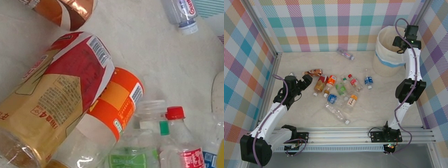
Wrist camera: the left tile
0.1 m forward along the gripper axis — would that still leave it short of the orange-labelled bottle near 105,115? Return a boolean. true
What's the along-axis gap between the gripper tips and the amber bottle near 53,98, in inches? 4.8 in
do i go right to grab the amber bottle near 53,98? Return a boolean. false
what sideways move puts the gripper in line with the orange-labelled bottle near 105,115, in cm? right by 2.6 cm
